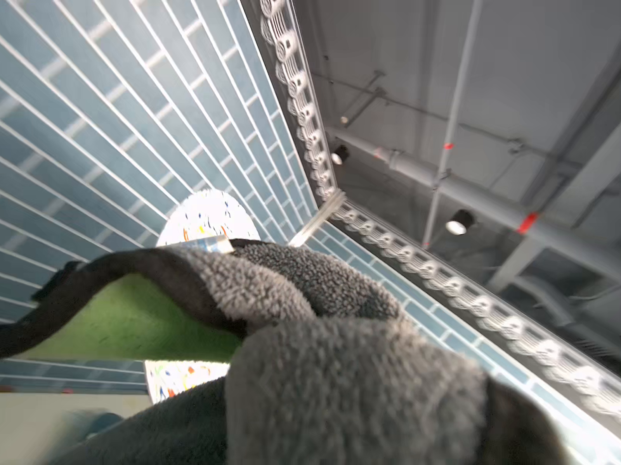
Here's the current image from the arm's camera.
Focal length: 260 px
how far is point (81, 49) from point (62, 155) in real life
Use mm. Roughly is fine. 156 millimeters
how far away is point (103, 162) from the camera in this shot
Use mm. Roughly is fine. 461 millimeters
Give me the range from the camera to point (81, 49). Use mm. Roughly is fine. 364 millimeters
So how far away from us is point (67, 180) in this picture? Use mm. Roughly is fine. 438 millimeters
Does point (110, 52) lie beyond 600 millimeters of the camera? No
